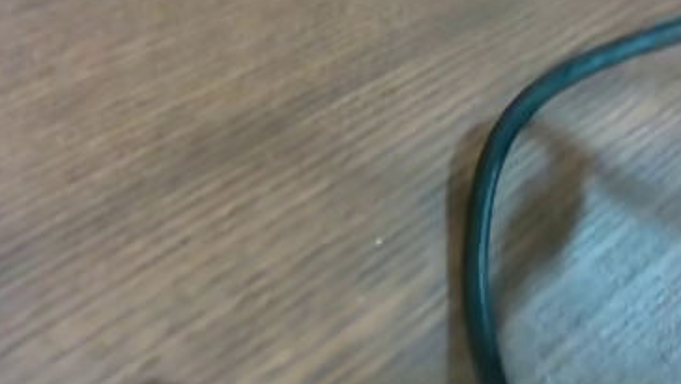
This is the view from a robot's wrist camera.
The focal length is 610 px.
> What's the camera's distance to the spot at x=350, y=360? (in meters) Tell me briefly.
In this image, the depth of the spot at x=350, y=360 is roughly 0.115 meters.
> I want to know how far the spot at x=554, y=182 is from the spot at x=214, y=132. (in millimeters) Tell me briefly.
The spot at x=554, y=182 and the spot at x=214, y=132 are 77 millimeters apart.
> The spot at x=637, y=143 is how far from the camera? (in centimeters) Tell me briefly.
The camera is separated from the spot at x=637, y=143 by 14.6 centimeters.
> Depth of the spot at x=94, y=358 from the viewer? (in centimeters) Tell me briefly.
From where the picture was taken, the spot at x=94, y=358 is about 11.0 centimeters away.
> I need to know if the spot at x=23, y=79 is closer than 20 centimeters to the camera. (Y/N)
Y.
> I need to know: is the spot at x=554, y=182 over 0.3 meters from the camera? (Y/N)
N.
